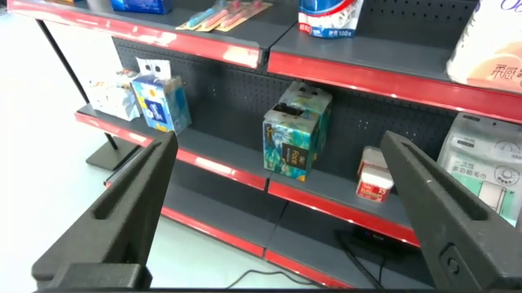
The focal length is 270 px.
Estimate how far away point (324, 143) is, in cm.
86.8
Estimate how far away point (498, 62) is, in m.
0.374
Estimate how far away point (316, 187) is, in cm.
76.9
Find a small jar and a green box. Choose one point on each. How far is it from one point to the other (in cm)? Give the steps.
Small jar: pixel (377, 175), depth ≈ 70.1 cm
Green box: pixel (295, 134), depth ≈ 67.6 cm
Gap across the image ≈ 24.6 cm
Depth gap = 70.1 - 67.6 = 2.5 cm
Total distance = √(gap across the image² + depth gap²) = √(24.6² + 2.5²) = 24.7 cm
